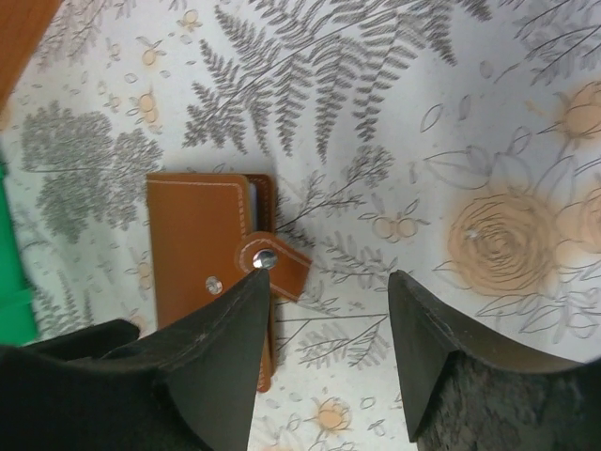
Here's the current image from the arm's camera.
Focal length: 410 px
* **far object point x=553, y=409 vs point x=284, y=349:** point x=284, y=349
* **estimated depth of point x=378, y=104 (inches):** 6.7
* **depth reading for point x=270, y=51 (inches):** 7.5
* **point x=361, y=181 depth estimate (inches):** 7.0
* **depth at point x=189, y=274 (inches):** 8.0
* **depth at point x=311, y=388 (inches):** 8.0
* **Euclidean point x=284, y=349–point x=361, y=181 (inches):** 3.7
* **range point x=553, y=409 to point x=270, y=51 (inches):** 7.3
